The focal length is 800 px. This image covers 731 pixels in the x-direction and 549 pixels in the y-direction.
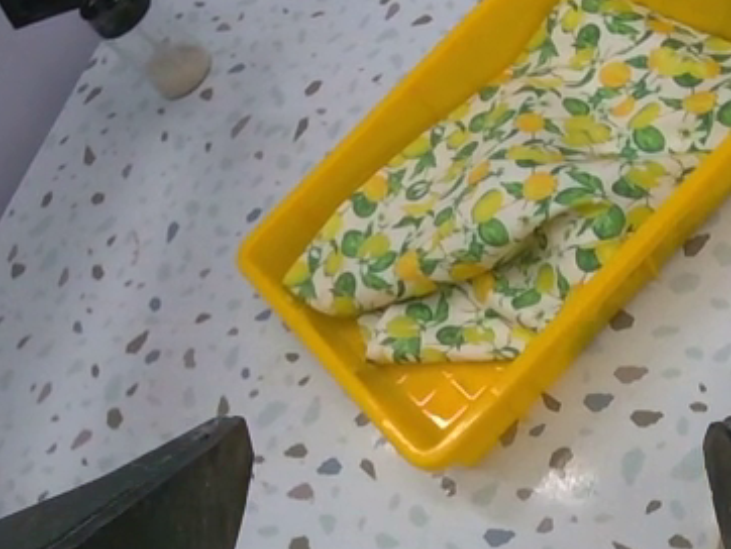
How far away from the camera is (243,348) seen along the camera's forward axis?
639 millimetres

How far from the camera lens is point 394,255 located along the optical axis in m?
0.553

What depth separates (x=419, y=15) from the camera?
28.62 inches

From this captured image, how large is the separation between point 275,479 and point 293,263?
0.159 meters

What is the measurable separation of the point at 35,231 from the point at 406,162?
0.440 m

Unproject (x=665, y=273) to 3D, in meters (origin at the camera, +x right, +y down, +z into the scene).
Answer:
(0.192, -0.001, 0.492)

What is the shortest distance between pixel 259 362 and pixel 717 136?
0.369 metres

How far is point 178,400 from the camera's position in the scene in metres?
0.646

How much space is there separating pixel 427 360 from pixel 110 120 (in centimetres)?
51.2

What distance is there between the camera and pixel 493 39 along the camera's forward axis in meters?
0.607

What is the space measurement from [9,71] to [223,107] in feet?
0.907

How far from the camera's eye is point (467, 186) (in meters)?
0.537

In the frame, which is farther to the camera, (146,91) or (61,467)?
(146,91)

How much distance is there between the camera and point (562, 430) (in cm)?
47.6

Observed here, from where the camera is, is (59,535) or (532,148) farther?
(532,148)

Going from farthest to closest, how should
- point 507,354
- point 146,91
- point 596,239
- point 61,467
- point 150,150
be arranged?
point 146,91, point 150,150, point 61,467, point 507,354, point 596,239

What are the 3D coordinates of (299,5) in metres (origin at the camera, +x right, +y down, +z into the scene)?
(-0.062, -0.264, 0.819)

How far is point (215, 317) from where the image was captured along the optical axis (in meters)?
0.671

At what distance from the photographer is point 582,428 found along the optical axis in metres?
0.471

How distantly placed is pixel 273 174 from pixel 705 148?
0.372 metres

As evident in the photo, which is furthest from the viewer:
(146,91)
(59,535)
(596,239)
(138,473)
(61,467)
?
(146,91)

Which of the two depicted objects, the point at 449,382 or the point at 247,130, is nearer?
the point at 449,382

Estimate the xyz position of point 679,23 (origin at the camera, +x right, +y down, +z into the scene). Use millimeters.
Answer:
(225, -181, 557)
